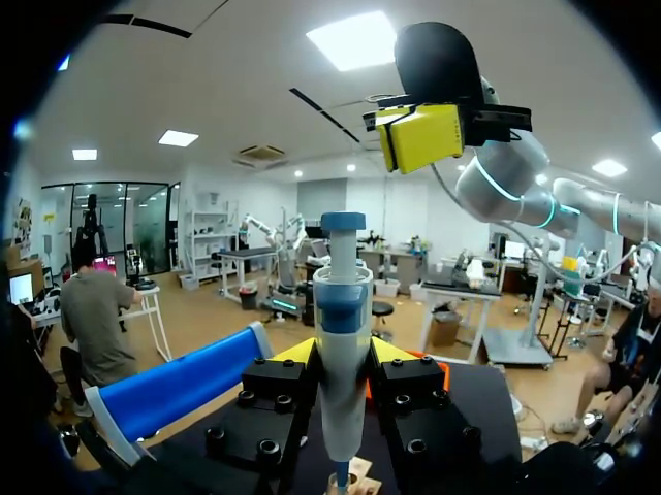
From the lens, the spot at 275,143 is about 3.30m away.
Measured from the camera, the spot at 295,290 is 2.80m away.
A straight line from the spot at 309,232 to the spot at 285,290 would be 3.36m long.
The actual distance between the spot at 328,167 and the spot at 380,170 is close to 1.17m.
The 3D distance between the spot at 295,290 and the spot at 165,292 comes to 2.65m.
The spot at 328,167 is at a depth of 4.63m.
